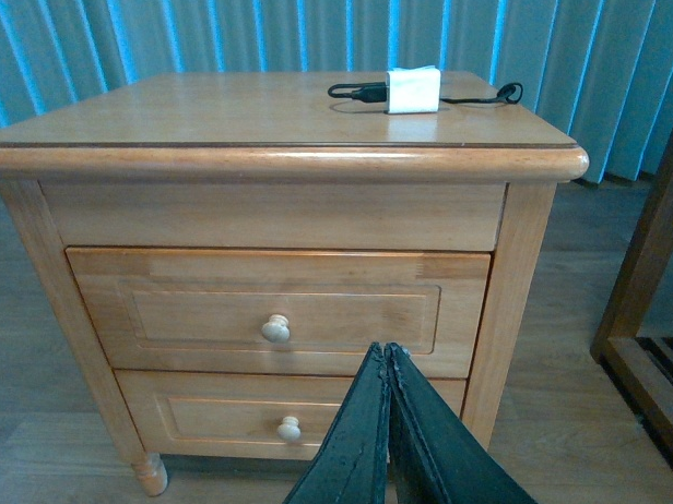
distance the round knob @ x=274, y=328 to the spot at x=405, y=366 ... 31 centimetres
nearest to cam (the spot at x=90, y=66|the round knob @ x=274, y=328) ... the round knob @ x=274, y=328
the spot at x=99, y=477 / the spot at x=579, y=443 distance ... 71 centimetres
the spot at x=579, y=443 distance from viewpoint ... 65 centimetres
